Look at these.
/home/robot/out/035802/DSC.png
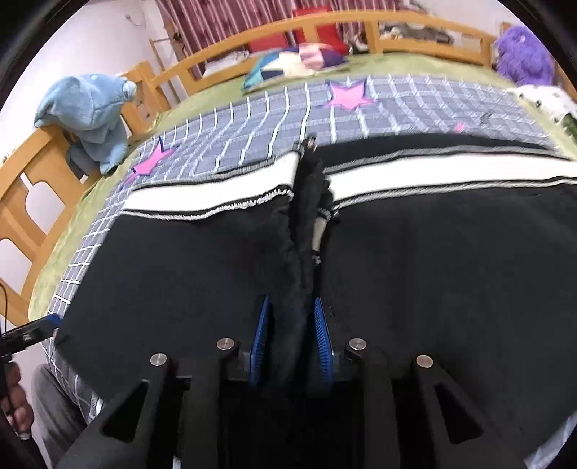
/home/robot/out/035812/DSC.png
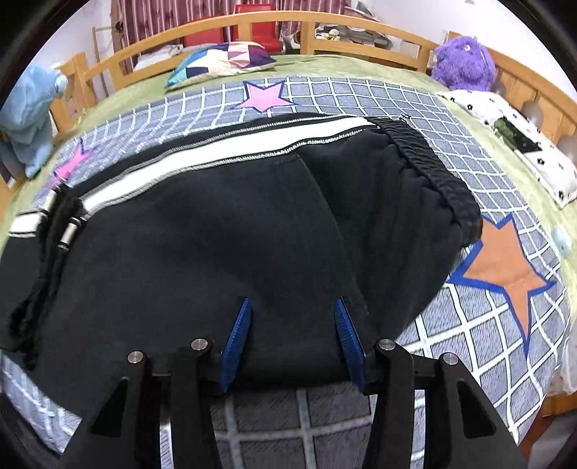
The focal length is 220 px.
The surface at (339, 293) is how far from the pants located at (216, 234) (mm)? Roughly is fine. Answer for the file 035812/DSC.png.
90 mm
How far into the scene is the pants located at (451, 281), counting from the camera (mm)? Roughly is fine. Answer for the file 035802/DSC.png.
101 mm
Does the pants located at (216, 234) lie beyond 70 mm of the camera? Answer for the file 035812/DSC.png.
yes
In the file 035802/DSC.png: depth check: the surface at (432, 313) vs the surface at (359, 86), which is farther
the surface at (359, 86)
